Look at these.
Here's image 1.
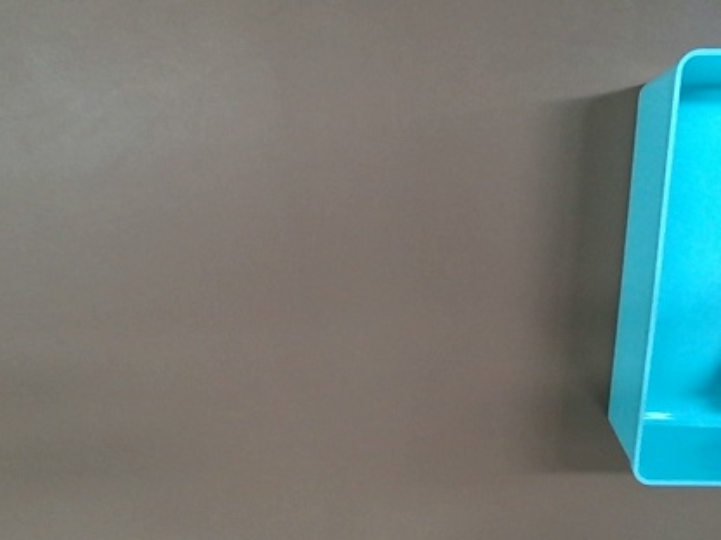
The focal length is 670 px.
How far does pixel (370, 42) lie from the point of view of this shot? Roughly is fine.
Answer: roughly 57 centimeters
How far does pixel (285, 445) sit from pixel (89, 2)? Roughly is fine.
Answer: roughly 42 centimeters
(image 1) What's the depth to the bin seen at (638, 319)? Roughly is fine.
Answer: roughly 52 centimeters
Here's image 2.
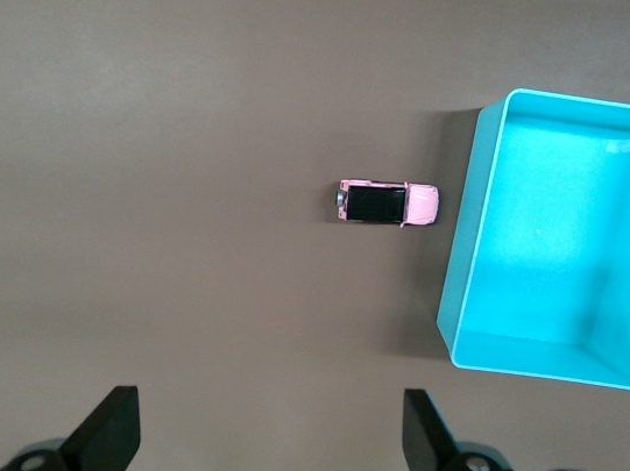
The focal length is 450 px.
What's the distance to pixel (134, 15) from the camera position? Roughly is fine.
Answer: roughly 55 centimeters
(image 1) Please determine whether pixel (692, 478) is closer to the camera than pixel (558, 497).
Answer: yes
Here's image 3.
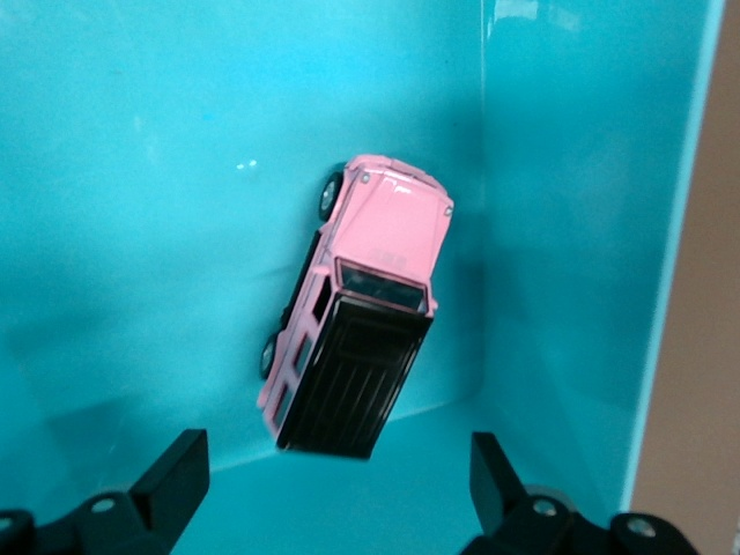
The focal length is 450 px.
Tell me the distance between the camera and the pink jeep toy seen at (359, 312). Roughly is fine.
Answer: roughly 17 centimeters
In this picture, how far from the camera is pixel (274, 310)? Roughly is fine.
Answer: roughly 21 centimeters
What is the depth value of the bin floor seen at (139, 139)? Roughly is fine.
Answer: roughly 17 centimeters
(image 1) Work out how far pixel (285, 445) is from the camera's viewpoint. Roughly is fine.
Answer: roughly 63 centimeters
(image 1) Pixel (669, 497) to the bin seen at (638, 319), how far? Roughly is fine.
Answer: roughly 21 centimeters
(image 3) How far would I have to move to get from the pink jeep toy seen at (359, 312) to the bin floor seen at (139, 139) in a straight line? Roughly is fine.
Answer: roughly 11 centimeters
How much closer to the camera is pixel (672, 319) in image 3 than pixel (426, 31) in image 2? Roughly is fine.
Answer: 26 centimeters
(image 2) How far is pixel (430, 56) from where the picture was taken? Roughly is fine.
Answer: roughly 56 centimeters
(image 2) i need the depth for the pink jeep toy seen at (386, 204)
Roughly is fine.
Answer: roughly 55 centimeters
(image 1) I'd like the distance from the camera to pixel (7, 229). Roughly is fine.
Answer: roughly 61 centimeters
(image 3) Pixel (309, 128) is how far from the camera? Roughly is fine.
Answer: roughly 19 centimeters
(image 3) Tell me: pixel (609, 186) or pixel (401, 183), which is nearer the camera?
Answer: pixel (609, 186)
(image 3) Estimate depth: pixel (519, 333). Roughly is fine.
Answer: roughly 22 centimeters
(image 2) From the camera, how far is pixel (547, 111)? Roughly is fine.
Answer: roughly 53 centimeters
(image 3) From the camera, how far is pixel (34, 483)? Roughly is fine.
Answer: roughly 19 centimeters
